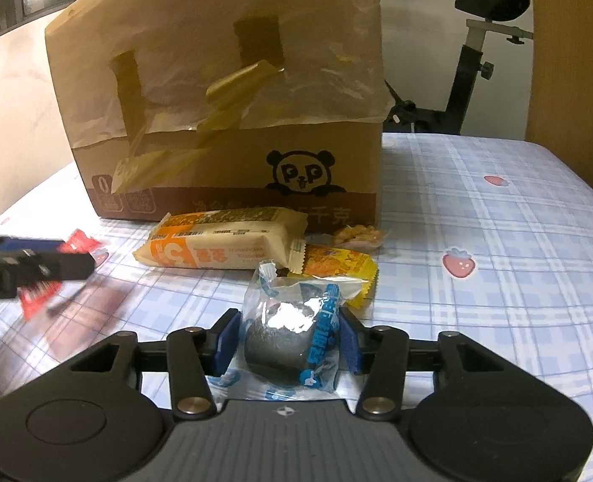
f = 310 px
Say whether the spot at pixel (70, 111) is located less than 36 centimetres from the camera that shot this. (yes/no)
Yes

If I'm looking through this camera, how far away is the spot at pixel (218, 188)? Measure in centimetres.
Around 23.8 centimetres

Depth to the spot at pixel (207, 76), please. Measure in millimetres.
Around 185 millimetres

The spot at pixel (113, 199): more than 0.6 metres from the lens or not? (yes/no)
No

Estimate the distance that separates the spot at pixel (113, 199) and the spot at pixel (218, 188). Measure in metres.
Around 0.132 metres

